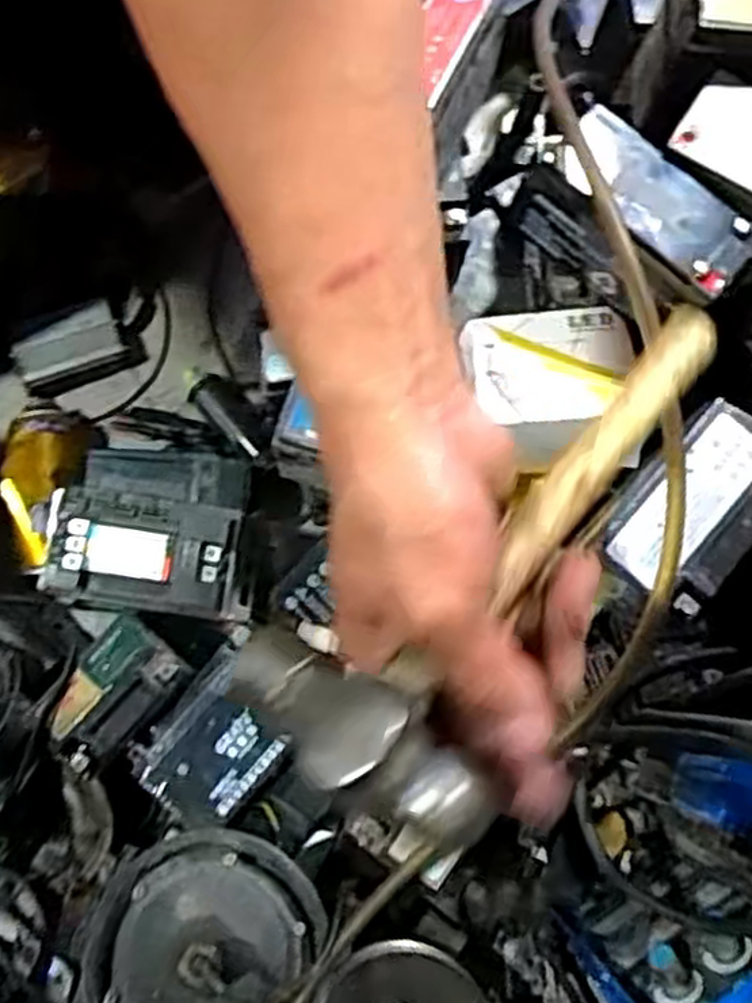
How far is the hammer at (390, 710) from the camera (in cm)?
36.5
